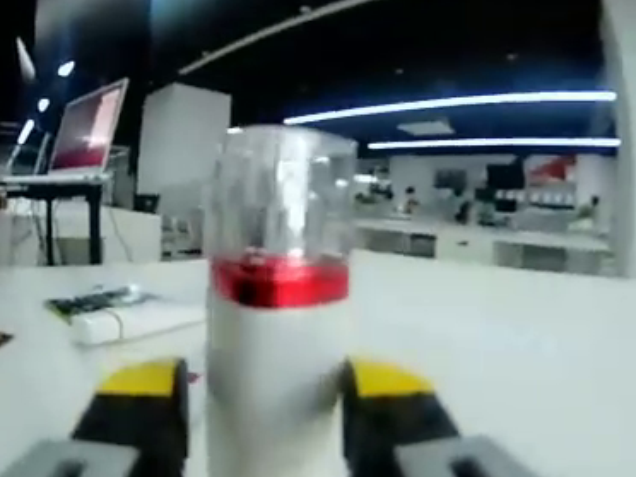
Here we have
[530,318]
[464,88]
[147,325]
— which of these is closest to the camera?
[147,325]

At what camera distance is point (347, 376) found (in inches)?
4.23

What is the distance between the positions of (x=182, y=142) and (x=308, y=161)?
5.143 meters

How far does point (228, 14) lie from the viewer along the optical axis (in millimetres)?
3056

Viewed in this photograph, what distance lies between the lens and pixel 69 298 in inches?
15.60

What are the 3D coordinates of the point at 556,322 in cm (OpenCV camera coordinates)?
(34.4, 12.5, 42.1)

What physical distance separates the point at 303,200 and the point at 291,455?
0.272ft

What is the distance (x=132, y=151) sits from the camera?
493.0cm

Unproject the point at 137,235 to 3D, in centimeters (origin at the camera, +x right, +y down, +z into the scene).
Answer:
(-114.4, -0.7, 208.7)

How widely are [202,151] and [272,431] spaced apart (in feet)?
17.180

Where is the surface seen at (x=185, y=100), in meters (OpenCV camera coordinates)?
(-1.888, -2.004, 4.662)

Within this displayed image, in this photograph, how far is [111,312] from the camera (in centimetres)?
31.0

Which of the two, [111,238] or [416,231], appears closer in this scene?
[111,238]

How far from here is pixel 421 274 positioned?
0.779m

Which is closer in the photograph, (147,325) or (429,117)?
(147,325)

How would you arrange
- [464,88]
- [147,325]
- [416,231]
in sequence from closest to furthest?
[147,325] < [416,231] < [464,88]

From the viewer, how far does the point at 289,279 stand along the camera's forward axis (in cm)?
9.7

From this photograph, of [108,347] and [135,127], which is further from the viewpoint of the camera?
[135,127]

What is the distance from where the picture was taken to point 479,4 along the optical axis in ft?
8.125

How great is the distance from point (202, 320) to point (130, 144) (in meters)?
5.500

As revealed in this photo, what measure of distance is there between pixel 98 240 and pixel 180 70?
4429mm

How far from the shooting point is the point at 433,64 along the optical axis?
12.688 ft

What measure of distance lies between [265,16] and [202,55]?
1310 mm
